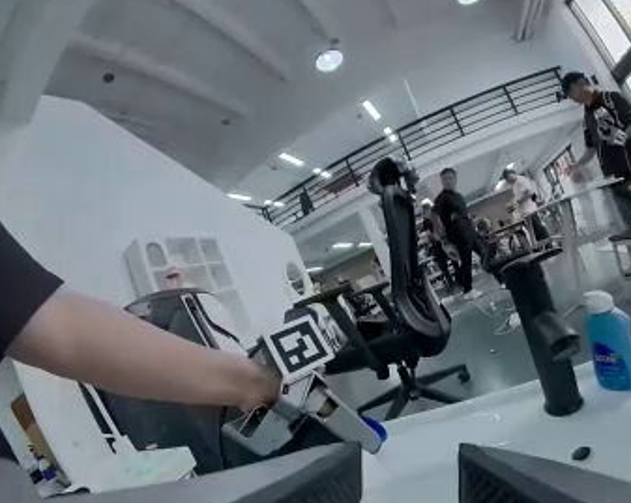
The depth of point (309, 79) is 6.1 meters.
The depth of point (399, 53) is 5.6 meters.
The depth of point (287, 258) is 4.8 meters.
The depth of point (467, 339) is 1.8 meters.
